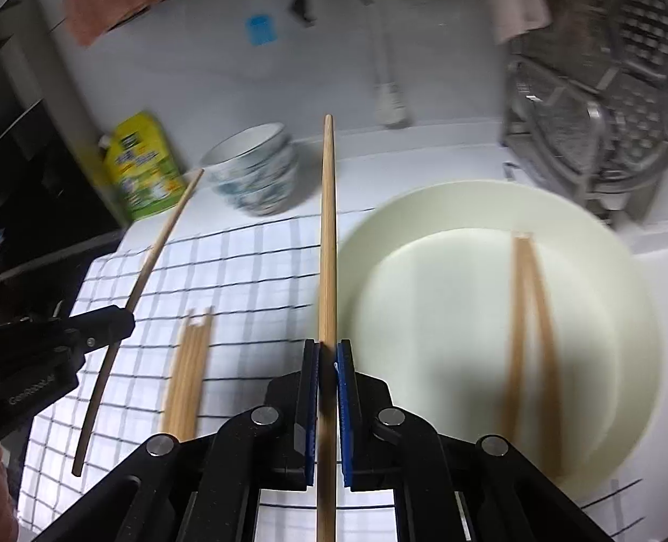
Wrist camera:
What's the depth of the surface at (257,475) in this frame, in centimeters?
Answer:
The depth is 6.2 cm.
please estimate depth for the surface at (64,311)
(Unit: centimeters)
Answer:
Depth: 41.9 cm.
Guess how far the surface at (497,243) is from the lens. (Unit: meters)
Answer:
Around 0.314 m.
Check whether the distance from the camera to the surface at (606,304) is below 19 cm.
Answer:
no
